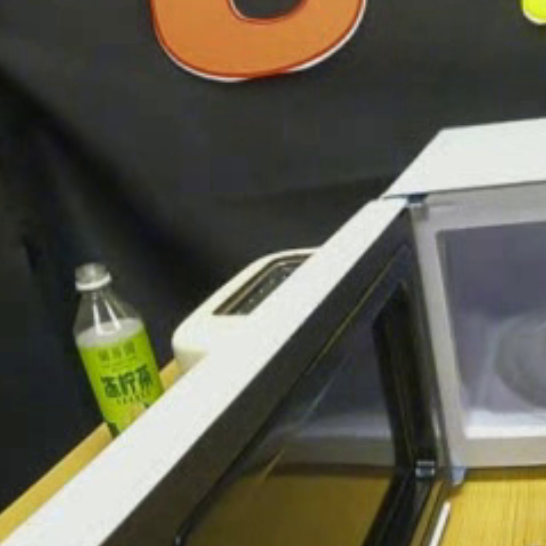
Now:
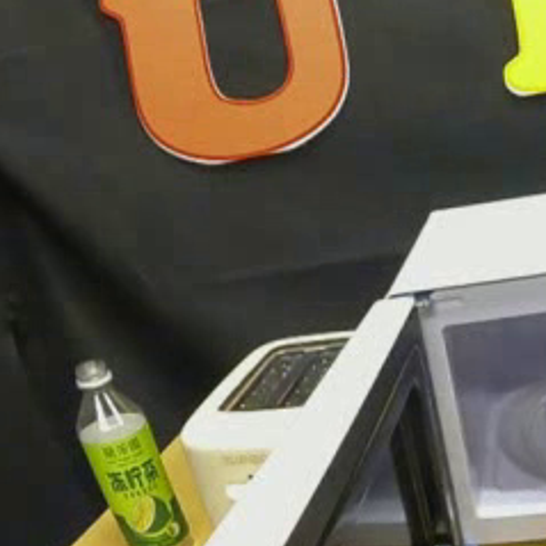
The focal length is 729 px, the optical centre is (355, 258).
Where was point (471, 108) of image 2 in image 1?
[489, 37]
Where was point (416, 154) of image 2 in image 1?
[432, 80]
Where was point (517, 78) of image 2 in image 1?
[535, 6]
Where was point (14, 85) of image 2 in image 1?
[35, 6]
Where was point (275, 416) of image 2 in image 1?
[249, 318]
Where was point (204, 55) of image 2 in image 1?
out of view
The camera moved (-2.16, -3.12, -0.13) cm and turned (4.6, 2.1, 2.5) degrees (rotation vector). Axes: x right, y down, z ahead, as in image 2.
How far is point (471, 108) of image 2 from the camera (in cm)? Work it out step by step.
Match in image 1: (489, 37)
Lens distortion: too large to triangulate
Depth ≈ 80.3 cm
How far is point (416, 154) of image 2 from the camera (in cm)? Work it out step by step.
Match in image 1: (432, 80)
Lens distortion: too large to triangulate
Depth ≈ 81.8 cm
